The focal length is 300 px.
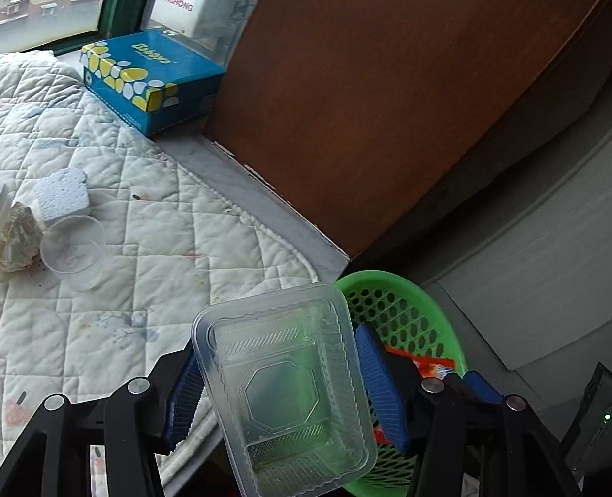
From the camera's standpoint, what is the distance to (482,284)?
584 millimetres

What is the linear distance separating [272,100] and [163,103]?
151 mm

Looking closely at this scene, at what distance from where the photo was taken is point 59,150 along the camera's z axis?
287 millimetres

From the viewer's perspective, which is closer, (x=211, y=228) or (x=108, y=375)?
(x=108, y=375)

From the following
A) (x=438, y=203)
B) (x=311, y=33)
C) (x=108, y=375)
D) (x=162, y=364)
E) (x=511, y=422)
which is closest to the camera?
(x=511, y=422)

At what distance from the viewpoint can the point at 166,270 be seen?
0.289 meters

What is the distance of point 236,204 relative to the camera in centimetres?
38.8

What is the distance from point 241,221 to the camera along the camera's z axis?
376 millimetres

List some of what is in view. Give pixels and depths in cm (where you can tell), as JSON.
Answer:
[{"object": "brown wooden panel", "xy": [382, 64], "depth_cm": 26.8}, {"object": "crumpled paper wad", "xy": [19, 241]}, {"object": "blue tissue box", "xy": [146, 79], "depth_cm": 32.2}, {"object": "clear plastic food container", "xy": [284, 389]}, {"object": "clear plastic cup", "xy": [75, 251]}, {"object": "quilted mattress", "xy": [38, 310], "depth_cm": 19.7}]

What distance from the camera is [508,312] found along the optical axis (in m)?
0.573

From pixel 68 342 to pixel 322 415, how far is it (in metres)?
0.231

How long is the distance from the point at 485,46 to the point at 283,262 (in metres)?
0.333

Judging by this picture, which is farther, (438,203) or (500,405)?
(438,203)

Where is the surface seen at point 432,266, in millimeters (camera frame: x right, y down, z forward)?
(306, 42, 687)

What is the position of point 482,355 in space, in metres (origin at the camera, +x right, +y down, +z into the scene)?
(0.477, 0.282, 0.677)

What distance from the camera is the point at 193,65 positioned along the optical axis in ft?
1.272

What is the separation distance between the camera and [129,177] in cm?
32.4

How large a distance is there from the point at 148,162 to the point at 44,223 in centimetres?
16.4
